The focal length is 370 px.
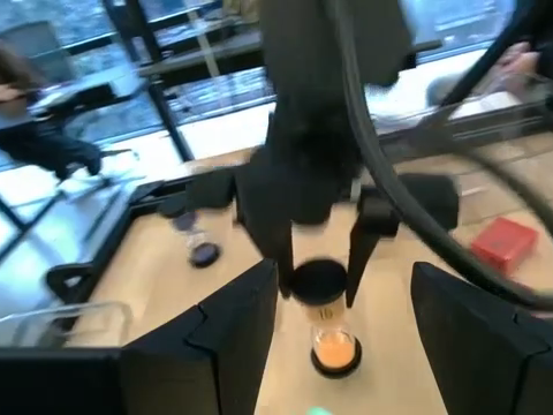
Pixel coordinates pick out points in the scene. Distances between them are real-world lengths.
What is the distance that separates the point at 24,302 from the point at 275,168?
2.399m

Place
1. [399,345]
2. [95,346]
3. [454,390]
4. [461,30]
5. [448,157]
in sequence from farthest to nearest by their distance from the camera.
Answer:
[461,30] > [448,157] > [95,346] > [399,345] > [454,390]

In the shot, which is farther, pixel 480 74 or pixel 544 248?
pixel 480 74

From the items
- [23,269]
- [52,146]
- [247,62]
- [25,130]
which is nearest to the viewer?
[247,62]

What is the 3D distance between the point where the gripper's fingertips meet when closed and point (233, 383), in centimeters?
4.9

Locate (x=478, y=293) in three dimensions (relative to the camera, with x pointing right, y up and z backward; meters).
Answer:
(0.045, -0.019, -0.078)

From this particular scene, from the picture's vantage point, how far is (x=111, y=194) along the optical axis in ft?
9.364

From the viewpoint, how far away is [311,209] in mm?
195

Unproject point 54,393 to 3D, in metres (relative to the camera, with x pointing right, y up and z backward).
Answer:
(-0.022, -0.018, -0.038)

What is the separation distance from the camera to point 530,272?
365mm

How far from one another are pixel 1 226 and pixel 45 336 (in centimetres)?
297.7

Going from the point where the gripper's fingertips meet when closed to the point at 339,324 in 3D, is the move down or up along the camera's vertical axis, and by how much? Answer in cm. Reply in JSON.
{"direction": "down", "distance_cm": 7.0}

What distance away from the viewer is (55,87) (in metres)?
2.173

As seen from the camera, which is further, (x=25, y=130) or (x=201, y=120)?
(x=201, y=120)

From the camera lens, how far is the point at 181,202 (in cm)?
49.2

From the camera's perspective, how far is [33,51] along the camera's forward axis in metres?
2.663

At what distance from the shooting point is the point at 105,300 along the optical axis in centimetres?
53.8

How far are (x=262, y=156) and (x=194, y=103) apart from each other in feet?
7.358

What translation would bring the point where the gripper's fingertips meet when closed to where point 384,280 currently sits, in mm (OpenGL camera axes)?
(104, -64, -309)

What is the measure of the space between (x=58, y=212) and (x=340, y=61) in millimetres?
3150

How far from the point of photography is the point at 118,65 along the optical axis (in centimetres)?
320.3

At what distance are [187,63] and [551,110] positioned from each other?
2.712 ft

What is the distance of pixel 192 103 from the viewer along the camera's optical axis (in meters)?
2.294

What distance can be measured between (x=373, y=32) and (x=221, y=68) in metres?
0.879

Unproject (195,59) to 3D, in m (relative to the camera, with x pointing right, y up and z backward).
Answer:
(-0.205, 0.377, -0.972)

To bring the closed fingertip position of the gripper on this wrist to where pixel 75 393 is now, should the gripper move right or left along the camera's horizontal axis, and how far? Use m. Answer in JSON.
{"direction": "left", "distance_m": 0.039}

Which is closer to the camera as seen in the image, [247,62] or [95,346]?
[95,346]
